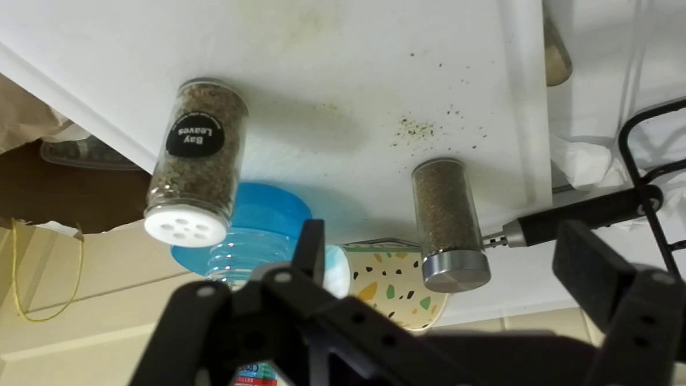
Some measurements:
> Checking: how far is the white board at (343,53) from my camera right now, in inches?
about 9.2 in
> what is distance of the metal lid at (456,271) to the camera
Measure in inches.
about 10.7 in
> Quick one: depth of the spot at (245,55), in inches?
about 9.3 in
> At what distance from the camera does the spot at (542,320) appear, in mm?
about 453 mm
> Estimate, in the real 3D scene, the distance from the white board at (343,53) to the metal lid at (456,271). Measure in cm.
about 15.1 cm
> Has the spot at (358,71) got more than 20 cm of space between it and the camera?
yes
